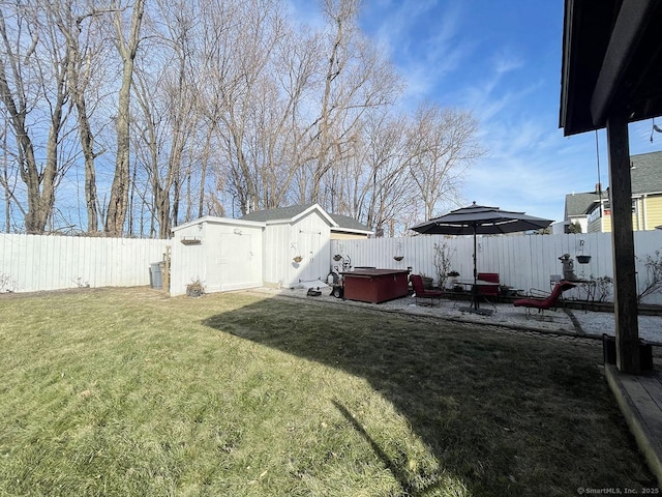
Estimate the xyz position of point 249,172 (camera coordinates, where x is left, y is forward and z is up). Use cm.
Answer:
(534, 1889, 500)

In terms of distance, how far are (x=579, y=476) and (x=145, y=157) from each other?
2039 centimetres

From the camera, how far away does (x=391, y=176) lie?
21516mm

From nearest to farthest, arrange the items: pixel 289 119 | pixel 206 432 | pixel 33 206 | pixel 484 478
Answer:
pixel 484 478 → pixel 206 432 → pixel 33 206 → pixel 289 119

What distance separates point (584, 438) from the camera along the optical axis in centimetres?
213

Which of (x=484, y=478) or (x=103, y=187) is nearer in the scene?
(x=484, y=478)

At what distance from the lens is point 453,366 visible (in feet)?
11.6

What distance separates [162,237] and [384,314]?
15.1 metres

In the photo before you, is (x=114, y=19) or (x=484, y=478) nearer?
(x=484, y=478)

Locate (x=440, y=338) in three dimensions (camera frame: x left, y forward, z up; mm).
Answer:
(-1780, 4684, -1459)

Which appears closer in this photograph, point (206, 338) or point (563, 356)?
point (563, 356)

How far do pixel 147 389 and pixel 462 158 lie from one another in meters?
23.0

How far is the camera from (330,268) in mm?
12766

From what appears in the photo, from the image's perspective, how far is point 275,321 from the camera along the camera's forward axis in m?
5.72

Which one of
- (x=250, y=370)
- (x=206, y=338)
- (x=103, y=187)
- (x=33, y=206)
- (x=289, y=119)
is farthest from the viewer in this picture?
(x=289, y=119)

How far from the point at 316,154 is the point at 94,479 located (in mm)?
18973

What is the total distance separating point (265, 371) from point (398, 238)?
8.15 meters

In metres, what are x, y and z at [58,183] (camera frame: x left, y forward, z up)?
(11.72, 12.34, 2.78)

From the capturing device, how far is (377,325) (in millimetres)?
5480

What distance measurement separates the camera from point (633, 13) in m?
1.74

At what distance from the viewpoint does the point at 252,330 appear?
5.03 metres

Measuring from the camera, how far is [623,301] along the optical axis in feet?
9.37

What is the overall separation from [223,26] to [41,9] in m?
11.3
